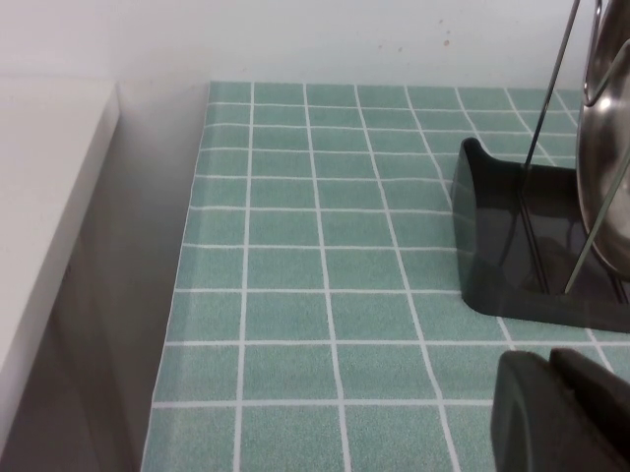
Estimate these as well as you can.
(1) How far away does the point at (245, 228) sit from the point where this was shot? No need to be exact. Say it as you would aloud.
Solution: Four hundred seven millimetres.
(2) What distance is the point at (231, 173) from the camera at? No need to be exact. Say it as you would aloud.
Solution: Four hundred sixty millimetres.
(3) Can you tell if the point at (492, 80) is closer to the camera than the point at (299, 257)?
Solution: No.
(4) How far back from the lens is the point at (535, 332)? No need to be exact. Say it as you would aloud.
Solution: Three hundred forty-eight millimetres.
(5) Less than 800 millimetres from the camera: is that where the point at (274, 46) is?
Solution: Yes.
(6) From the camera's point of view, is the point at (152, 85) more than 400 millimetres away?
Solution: Yes.
